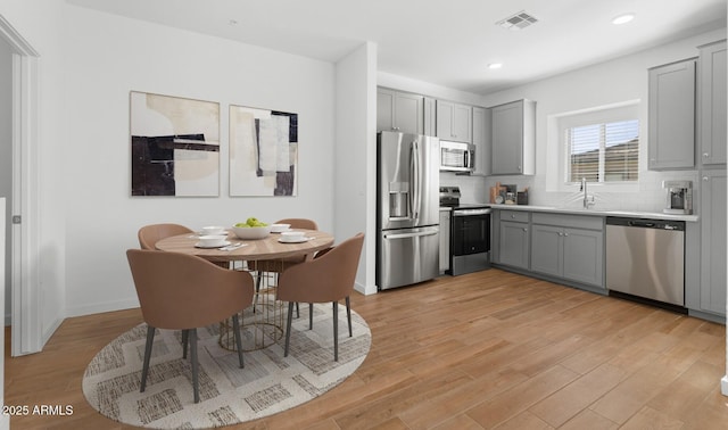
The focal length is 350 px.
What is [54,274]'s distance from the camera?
2883mm

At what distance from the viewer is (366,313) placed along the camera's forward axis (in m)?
3.37

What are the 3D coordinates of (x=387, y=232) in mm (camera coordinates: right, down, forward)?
(272, 205, 4125)

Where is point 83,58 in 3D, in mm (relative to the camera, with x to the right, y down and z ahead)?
(-2494, -1391, 3150)

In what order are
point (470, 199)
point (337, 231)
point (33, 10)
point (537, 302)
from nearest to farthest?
point (33, 10), point (537, 302), point (337, 231), point (470, 199)

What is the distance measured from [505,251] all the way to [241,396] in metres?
4.16

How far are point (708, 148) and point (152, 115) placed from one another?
5.15 m

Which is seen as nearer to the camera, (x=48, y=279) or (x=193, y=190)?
(x=48, y=279)

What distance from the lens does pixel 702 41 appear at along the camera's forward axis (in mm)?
3650

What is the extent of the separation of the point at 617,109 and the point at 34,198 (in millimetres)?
6077

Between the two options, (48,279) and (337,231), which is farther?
(337,231)

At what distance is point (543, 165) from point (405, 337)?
3.76 metres

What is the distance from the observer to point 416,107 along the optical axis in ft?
15.7

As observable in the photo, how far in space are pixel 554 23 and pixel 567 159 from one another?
88.4 inches

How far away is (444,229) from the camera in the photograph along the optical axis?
4.78 metres

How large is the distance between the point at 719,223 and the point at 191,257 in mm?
4215

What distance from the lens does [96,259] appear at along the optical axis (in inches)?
129

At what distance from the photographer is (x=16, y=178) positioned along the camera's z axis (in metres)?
2.45

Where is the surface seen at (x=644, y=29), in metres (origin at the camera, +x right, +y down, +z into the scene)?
(2.82, -1.87, 3.56)

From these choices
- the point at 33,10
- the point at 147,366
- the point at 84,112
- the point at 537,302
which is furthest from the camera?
the point at 537,302

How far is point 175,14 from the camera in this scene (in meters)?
3.27

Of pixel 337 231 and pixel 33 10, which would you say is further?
pixel 337 231

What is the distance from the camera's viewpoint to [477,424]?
1775 millimetres
